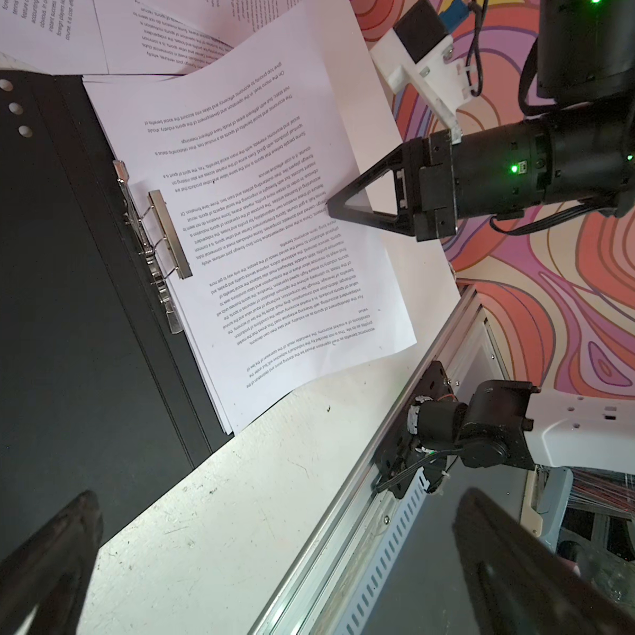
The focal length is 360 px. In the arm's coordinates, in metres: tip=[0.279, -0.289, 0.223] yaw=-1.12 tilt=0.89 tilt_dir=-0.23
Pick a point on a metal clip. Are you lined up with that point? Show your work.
Metal clip: pixel (161, 237)
Where the gripper would land if it went straight down: (95, 433)
Offset right in the picture ~ 0.039 m
Offset up in the picture ~ 0.148 m
Picture right, in the arm's axes = (cos(yaw), sin(yaw)) = (cos(-1.12), sin(-1.12)) = (0.436, -0.900)
Picture up, in the arm's axes = (-sin(yaw), cos(yaw)) = (0.900, 0.436)
Move = offset right * picture right + offset up * picture up = 0.039 * (0.436, -0.900) + 0.148 * (0.900, 0.436) = (0.150, 0.029) m
Goal = tip + move = (0.279, -0.289) + (0.150, 0.029) = (0.429, -0.260) m
Length of the move = sqrt(0.150**2 + 0.029**2) = 0.153 m
Lined up (within 0.02 m)? 0.153 >= 0.02, so no
